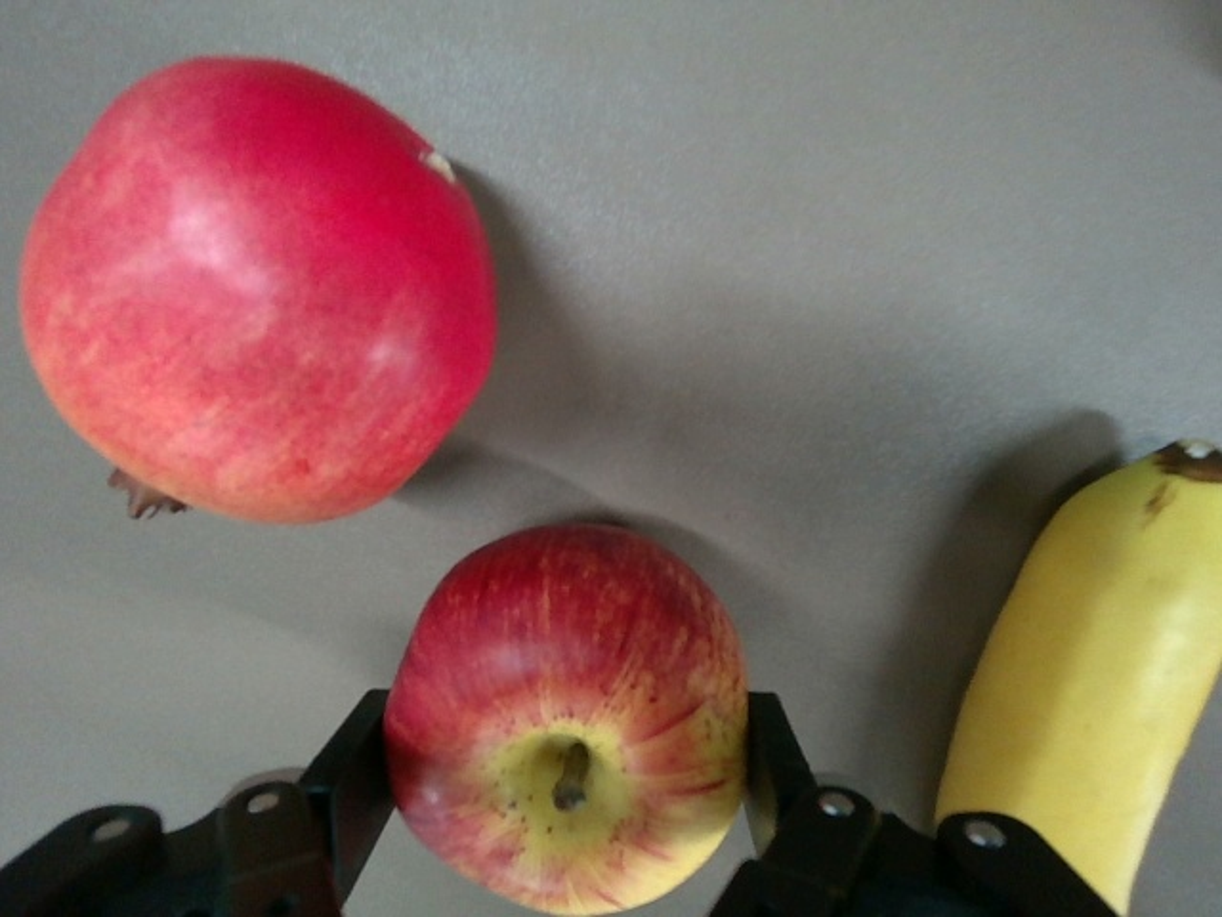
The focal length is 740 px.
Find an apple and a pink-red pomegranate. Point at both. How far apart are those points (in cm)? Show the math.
Apple: at (566, 705), depth ≈ 12.8 cm
Pink-red pomegranate: at (260, 310), depth ≈ 10.4 cm
Gap in the image plane ≈ 7.6 cm
Depth gap = 12.8 - 10.4 = 2.4 cm
Distance = √(gap in the image plane² + depth gap²) = √(7.6² + 2.4²) = 8.0 cm
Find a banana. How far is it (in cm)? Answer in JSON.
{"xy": [1096, 669], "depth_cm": 14.9}
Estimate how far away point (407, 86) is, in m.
0.162
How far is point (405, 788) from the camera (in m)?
0.135
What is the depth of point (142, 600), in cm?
19.6
